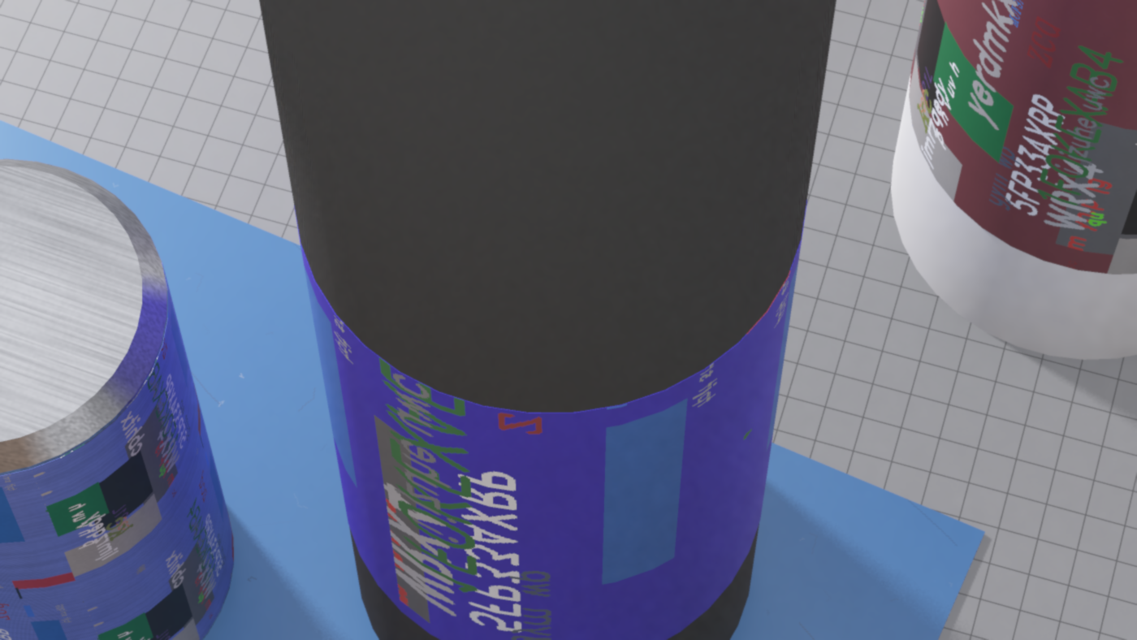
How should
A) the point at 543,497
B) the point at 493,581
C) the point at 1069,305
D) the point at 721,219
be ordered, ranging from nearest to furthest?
the point at 721,219, the point at 543,497, the point at 493,581, the point at 1069,305

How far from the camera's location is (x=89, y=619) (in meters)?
0.55

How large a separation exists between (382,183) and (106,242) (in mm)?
119

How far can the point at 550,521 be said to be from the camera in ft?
1.60

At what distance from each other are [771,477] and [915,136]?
8.3 cm

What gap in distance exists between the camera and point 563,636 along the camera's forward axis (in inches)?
21.13

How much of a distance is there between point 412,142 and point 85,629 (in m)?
0.20

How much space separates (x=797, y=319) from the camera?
637mm

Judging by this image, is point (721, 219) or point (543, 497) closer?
point (721, 219)

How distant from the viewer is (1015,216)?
0.59 m

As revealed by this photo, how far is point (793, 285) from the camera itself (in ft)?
1.56

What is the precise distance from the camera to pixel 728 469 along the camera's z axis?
0.50m

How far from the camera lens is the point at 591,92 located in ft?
1.24

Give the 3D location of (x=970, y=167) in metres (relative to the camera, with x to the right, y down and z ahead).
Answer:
(0.086, -0.033, 0.590)

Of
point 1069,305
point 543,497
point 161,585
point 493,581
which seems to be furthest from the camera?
point 1069,305

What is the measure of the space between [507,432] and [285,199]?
0.21 m

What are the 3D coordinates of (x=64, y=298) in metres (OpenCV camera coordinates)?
(-0.092, -0.004, 0.499)

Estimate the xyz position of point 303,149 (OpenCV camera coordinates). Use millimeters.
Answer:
(-40, -26, 419)

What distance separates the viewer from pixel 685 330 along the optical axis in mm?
438

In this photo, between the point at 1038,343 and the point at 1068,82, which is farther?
the point at 1038,343

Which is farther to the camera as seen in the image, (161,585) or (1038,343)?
(1038,343)

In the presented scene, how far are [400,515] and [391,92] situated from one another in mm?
145

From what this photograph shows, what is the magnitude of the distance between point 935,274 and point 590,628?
147 millimetres
